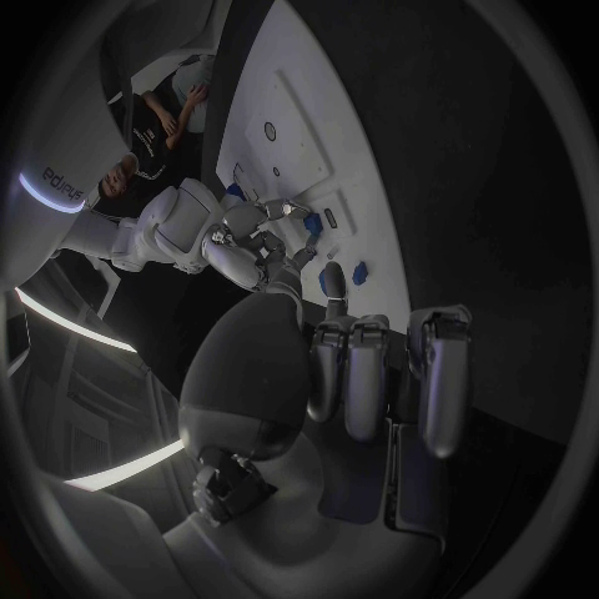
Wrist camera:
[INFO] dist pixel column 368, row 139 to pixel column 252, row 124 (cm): 16.4
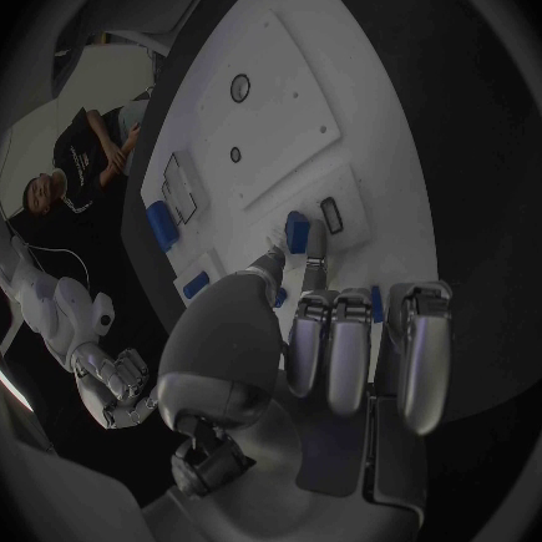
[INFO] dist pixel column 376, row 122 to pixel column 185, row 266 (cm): 30.7
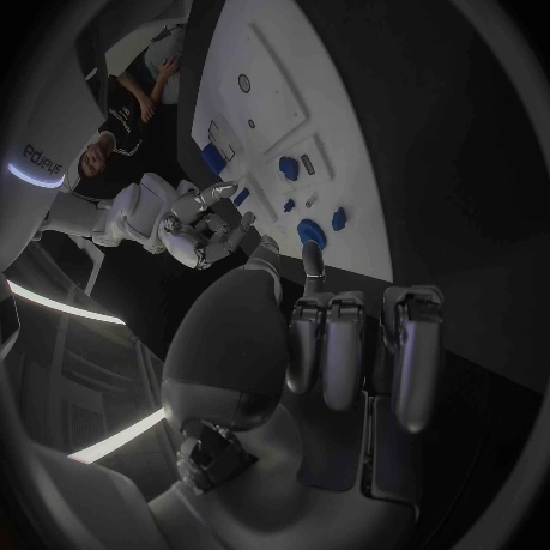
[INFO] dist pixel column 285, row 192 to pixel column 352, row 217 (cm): 11.8
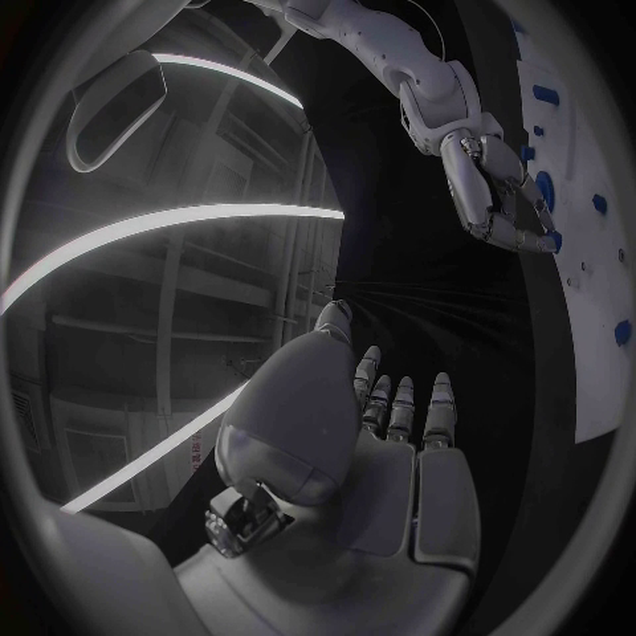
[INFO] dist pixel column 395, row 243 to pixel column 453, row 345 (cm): 75.7
